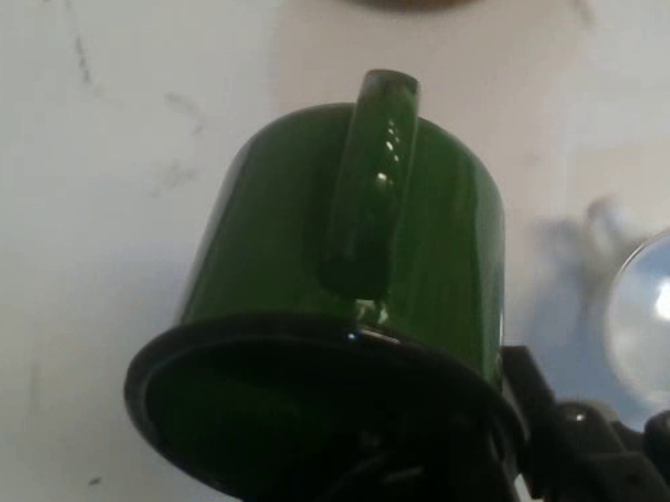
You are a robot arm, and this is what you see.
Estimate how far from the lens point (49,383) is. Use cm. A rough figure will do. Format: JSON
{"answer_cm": 43}

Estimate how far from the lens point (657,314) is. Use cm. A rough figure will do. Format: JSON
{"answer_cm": 39}

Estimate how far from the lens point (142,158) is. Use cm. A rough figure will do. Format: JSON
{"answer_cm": 44}

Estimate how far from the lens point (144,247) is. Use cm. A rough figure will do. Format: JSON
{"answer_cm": 43}

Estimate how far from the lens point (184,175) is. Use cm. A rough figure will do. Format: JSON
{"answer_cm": 43}

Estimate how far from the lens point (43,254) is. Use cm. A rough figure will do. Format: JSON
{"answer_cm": 44}

